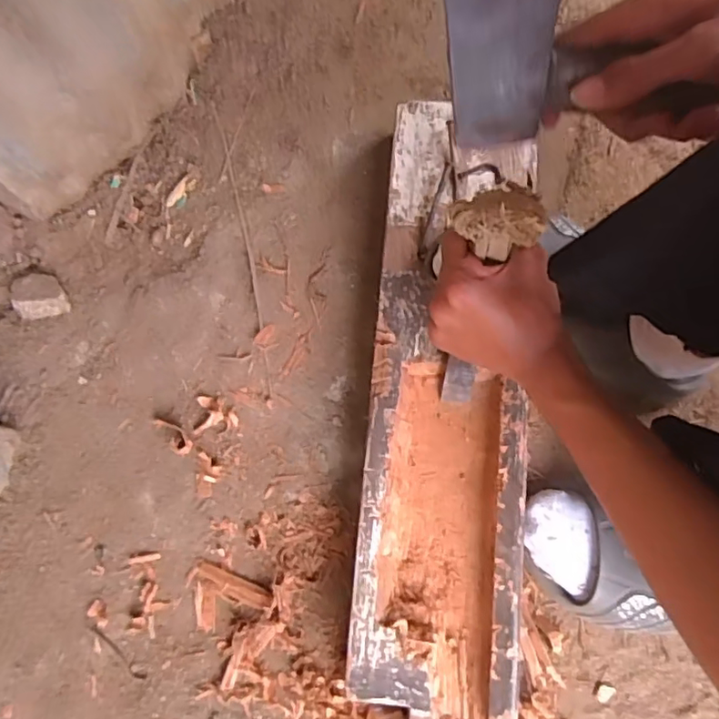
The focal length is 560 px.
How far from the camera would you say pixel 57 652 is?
1.625ft

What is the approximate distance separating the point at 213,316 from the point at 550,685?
455 mm

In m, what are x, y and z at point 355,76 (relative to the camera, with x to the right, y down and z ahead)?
(-0.004, -0.310, 0.612)

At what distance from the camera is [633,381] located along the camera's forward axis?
514 mm

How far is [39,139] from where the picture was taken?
527 mm

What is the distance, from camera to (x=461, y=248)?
38.7 cm

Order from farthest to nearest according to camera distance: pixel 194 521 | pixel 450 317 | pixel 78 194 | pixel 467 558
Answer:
pixel 78 194
pixel 194 521
pixel 467 558
pixel 450 317

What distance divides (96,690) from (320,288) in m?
0.412

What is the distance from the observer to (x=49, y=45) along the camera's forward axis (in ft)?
1.554

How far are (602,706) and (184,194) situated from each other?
64.0 centimetres

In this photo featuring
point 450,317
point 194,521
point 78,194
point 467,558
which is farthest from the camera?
point 78,194

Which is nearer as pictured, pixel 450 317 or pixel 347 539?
pixel 450 317

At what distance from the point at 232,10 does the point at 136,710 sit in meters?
0.717

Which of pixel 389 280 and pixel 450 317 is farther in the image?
pixel 389 280

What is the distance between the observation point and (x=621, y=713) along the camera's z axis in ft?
1.579

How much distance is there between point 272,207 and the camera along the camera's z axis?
0.594m

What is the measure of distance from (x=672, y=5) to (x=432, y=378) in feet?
1.031

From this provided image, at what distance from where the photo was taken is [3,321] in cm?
57.8

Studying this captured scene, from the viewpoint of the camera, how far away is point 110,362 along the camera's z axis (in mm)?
563

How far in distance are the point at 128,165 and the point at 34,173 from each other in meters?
0.106

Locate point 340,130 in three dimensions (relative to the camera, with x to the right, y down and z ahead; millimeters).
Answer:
(-20, -248, 605)

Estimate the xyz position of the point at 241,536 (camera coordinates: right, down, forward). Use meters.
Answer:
(-0.109, 0.163, 0.519)

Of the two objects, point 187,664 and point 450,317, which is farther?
point 187,664
